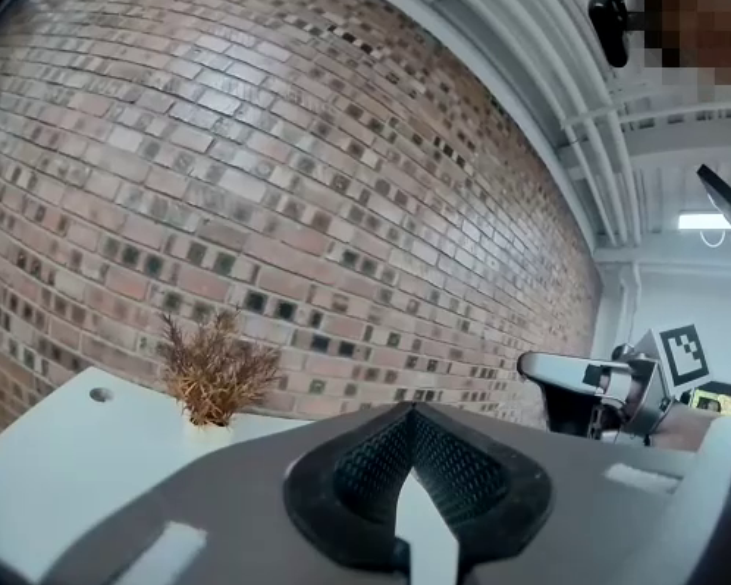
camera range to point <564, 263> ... 122.9 cm
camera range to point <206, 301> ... 47.8 cm
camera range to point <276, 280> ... 54.0 cm
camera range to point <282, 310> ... 55.0 cm
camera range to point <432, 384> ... 76.0 cm
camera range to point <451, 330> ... 77.9 cm
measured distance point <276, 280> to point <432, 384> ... 63.4 cm
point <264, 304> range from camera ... 53.3 cm
